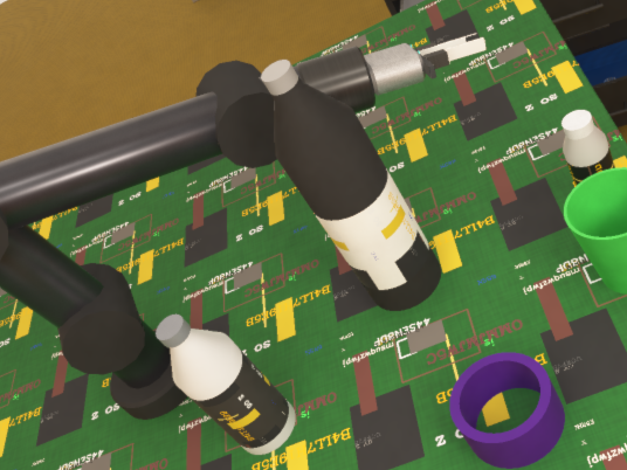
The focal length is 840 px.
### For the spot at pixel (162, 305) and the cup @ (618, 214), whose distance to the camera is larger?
spot at pixel (162, 305)

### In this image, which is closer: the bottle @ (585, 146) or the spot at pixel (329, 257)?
bottle @ (585, 146)

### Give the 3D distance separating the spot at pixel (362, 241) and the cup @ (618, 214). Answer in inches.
10.2

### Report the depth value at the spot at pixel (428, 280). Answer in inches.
36.3

